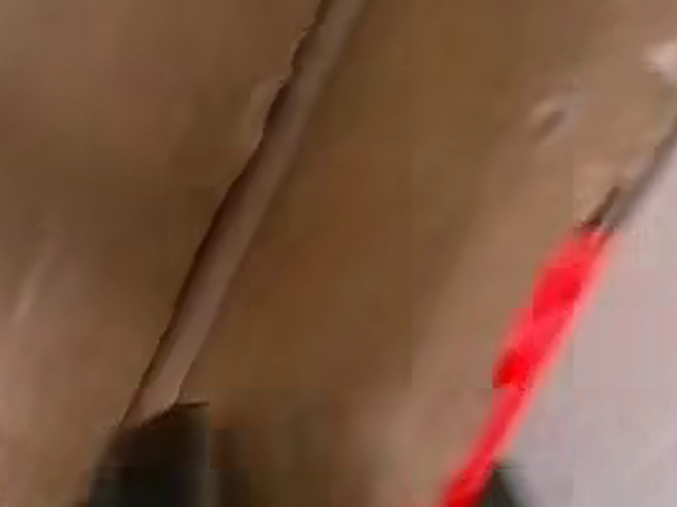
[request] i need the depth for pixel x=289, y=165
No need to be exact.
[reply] Its depth is about 0.10 metres.
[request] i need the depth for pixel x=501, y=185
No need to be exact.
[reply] Its depth is about 0.06 metres.
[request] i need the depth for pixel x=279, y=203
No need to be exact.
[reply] Its depth is about 0.09 metres.
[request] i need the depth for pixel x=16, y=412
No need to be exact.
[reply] Its depth is about 0.09 metres.
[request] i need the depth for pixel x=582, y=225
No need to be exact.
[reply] Its depth is about 0.06 metres.
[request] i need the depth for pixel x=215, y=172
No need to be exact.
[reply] Its depth is about 0.10 metres.
